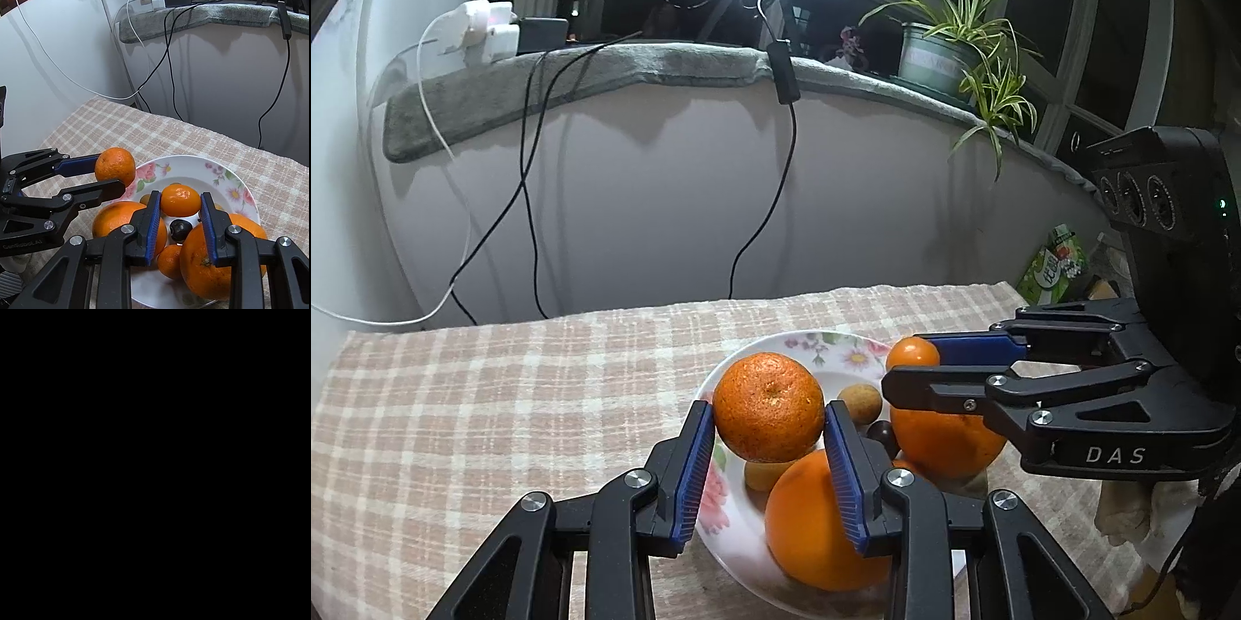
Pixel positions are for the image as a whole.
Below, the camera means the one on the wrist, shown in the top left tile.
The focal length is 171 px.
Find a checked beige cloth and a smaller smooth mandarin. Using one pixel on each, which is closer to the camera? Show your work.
Checked beige cloth: pixel (302, 200), depth ≈ 17.7 cm
Smaller smooth mandarin: pixel (180, 204), depth ≈ 10.8 cm
Compare the depths: 10.8 < 17.7
Answer: smaller smooth mandarin
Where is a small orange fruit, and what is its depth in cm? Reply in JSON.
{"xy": [171, 261], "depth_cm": 13.4}
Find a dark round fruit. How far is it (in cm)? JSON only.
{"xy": [179, 229], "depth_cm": 16.6}
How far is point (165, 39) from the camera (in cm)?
35.9
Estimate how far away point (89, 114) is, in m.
0.402
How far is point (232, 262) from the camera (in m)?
0.064
